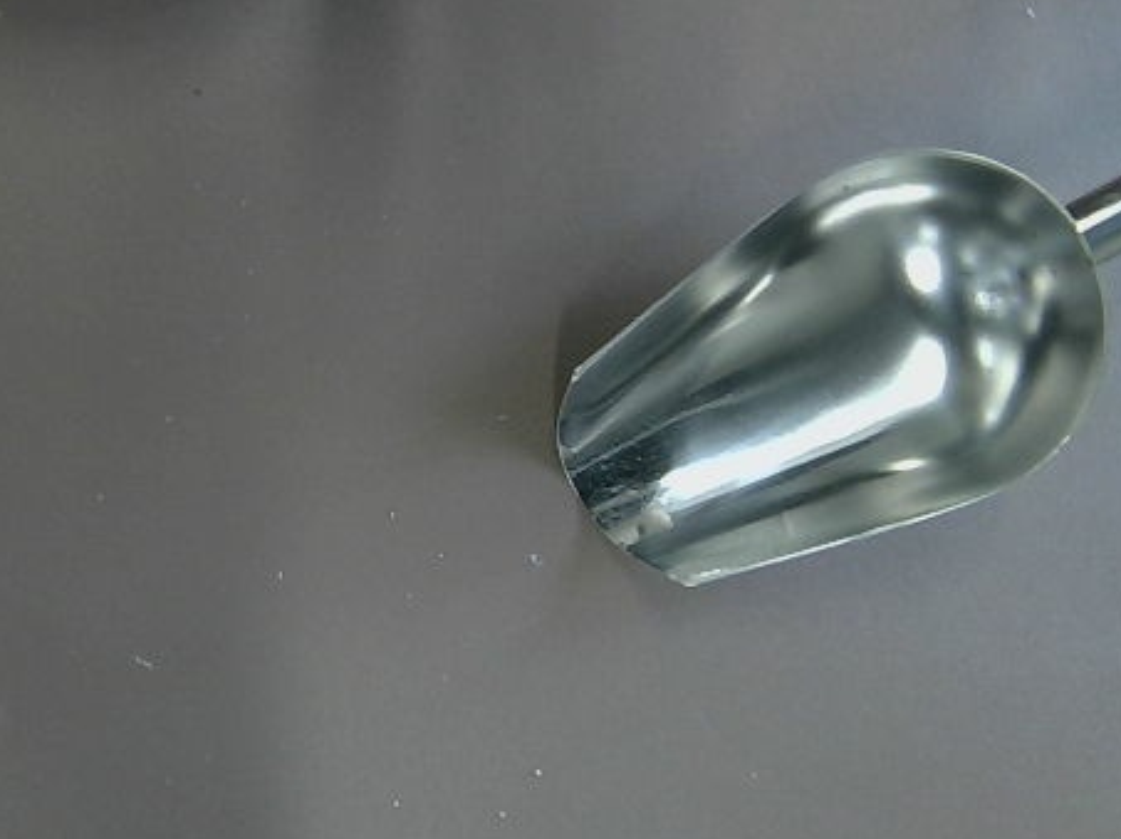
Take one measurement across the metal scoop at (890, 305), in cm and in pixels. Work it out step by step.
Real size ~ 10.0 cm
Edges: (845, 170), (957, 506)
Apparent size = sqrt((957 - 845)**2 + (506 - 170)**2) = 354 px
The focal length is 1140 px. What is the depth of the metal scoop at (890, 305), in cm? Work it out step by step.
Distance = focal length * real size / apparent size = 1140 * 10.0 / 354 = 32.2 cm
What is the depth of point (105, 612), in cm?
33.5
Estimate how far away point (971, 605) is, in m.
0.345
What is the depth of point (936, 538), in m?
0.345
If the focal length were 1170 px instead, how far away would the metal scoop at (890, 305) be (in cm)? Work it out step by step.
Distance = focal length * real size / apparent size = 1170 * 10.0 / 354 = 33.1 cm
